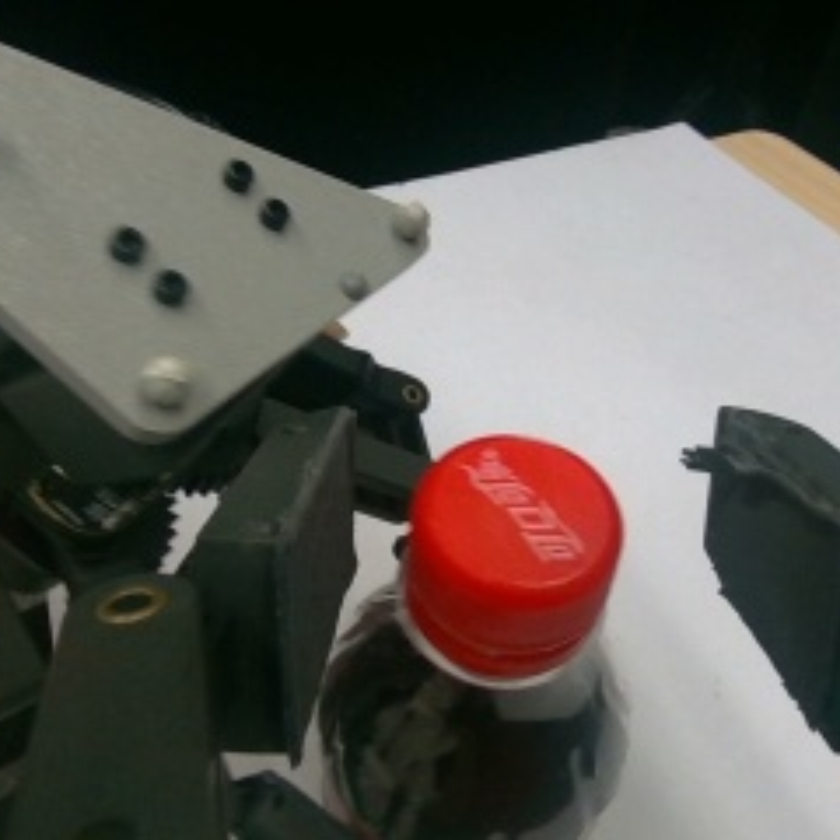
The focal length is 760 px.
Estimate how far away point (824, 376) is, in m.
0.404
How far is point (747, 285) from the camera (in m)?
0.457
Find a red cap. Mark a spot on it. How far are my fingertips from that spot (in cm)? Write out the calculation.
Where the fingertips would meet: at (524, 463), depth ≈ 11.2 cm
Red cap: at (512, 544), depth ≈ 8.6 cm
Forward = object depth - fingertip depth = 8.6 - 11.2 = -2.6 cm
Right of the fingertips ≈ -0.3 cm
Down from the fingertips ≈ 0.8 cm
Distance = √(forward² + right² + down²) = √((-2.6)² + (-0.3)² + 0.8²) = 2.7 cm
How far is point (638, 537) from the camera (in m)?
0.330
